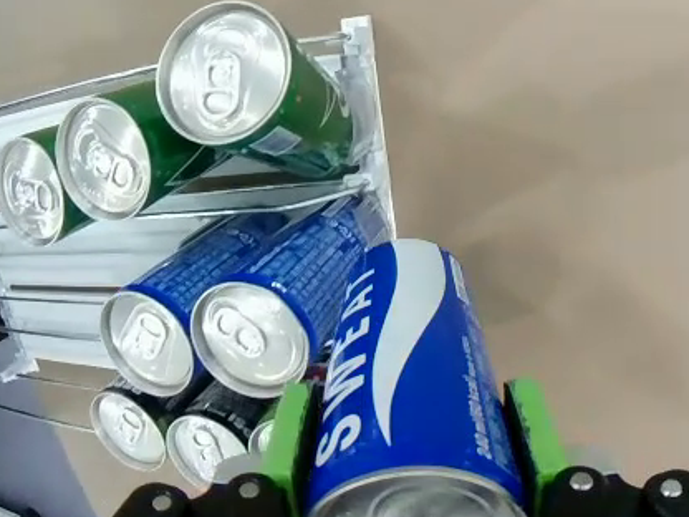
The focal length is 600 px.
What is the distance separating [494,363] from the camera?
0.370 metres

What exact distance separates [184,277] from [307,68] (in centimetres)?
11.0

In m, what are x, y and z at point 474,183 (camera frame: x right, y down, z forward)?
(0.074, -0.043, 0.331)

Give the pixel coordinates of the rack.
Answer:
(360,113)

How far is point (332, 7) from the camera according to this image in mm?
317

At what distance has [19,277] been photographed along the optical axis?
1.533 ft

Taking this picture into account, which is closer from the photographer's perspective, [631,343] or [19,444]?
[631,343]

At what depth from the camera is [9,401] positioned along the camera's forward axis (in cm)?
200.0

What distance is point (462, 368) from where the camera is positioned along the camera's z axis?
0.140m

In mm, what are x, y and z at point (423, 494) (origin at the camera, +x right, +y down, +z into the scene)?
(14, 46, 109)

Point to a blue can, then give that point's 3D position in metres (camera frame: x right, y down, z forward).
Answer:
(409, 421), at (0.013, 0.033, 0.118)

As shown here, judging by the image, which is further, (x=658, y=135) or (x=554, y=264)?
(x=554, y=264)

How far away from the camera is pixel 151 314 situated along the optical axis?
0.249m

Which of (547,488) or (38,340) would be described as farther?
(38,340)

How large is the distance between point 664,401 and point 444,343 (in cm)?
28.0

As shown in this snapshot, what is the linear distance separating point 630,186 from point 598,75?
6.6 centimetres

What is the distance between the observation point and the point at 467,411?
0.124 meters

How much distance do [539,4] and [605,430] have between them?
0.906 feet

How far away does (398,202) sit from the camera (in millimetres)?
349
